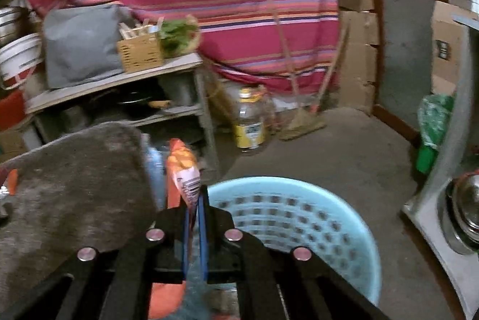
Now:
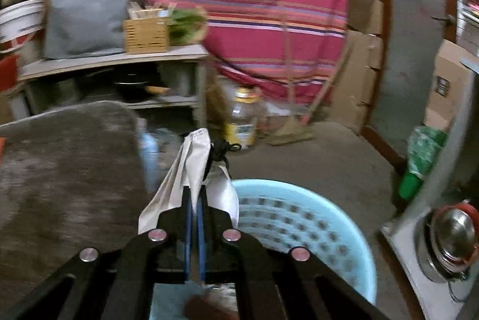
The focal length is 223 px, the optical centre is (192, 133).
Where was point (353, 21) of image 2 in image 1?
[344, 1]
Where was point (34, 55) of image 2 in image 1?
[38, 88]
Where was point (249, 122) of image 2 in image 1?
[258, 121]
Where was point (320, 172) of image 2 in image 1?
[336, 159]
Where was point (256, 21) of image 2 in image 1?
[247, 20]
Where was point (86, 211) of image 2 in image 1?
[93, 225]
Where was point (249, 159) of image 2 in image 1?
[263, 157]
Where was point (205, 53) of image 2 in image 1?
[199, 61]
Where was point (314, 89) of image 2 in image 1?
[318, 77]
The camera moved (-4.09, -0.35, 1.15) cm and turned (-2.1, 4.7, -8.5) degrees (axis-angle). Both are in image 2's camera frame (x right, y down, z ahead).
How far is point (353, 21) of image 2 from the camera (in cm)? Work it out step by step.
In image 1: (344, 1)
Lens distortion: too large to triangulate
Depth: about 105.1 cm
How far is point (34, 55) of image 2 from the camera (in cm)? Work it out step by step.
In image 1: (38, 88)
Lens distortion: too large to triangulate
Depth: about 85.9 cm
